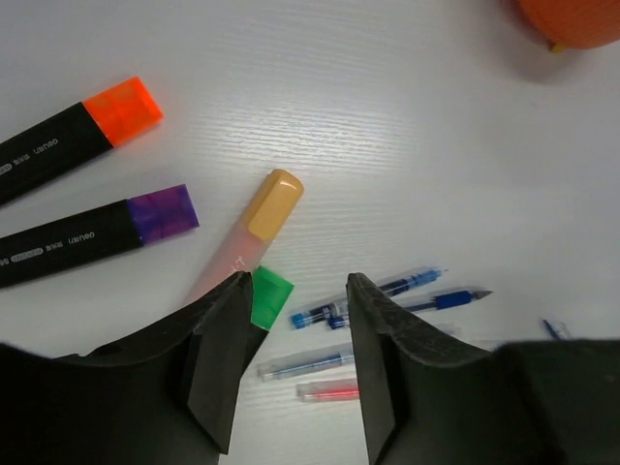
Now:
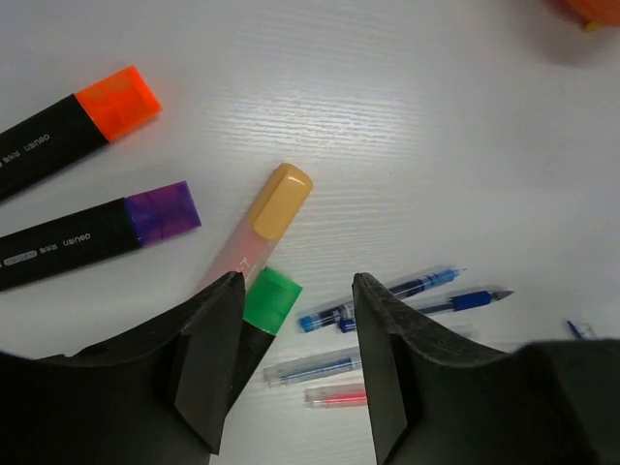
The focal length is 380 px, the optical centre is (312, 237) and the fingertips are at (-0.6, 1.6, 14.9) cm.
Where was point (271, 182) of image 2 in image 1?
[264, 186]
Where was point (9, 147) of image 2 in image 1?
[19, 150]
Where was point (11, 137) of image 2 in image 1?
[21, 140]
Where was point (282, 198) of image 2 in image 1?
[275, 201]
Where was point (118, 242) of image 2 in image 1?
[120, 241]
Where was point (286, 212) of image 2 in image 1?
[279, 215]
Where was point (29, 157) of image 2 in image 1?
[38, 160]
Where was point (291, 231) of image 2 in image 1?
[283, 232]
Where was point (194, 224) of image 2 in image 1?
[192, 224]
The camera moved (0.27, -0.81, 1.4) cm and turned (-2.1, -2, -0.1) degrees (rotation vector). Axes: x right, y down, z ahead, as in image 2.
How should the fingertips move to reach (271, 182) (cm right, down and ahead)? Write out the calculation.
Match in image 1: (264, 186)
Lens distortion: small
With the camera's turn undone = (264, 186) rotated by (2.1, 2, 0.1) degrees = (277, 172)
Parallax in y = 172 - 182 = -10 px
Pixels from centre = 172 - 237 = -65 px
Depth = (focal length * move down - pixels from centre * move ahead) / parallax = (380 * (-0.81) - (-65) * 1.4) / (-10) = (-307.8 - (-91)) / (-10) = -216.8 / (-10) = 21.7 cm
Right of the camera = (x - centre x) * depth / focal length = (271 - 312) * 21.7 / 380 = -2.3 cm
Down from the camera = (y - centre y) * depth / focal length = (182 - 237) * 21.7 / 380 = -3.1 cm
Offset = (right, down, depth) - fingertips = (-2.3, -3.1, 21.7) - (-0.6, 1.6, 14.9) = (-1.7, -4.7, 6.8) cm
Between the fingers? no
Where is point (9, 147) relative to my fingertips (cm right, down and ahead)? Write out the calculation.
Match in image 1: (19, 150)
Lens distortion: small
With the camera's turn undone = (19, 150) rotated by (2.1, 2, 0.1) degrees = (37, 137)
Parallax in x = 37 - 9 = 28 px
Pixels from centre = 37 - 312 = -275 px
Depth = (focal length * move right - pixels from centre * move ahead) / parallax = (380 * 0.27 - (-275) * 1.4) / 28 = (102.6 - (-385)) / 28 = 487.6 / 28 = 17.4 cm
Right of the camera ~ -14.1 cm
Down from the camera ~ -4.2 cm
Offset = (right, down, depth) - fingertips = (-14.1, -4.2, 17.4) - (-0.6, 1.6, 14.9) = (-13.5, -5.8, 2.5) cm
Between the fingers? no
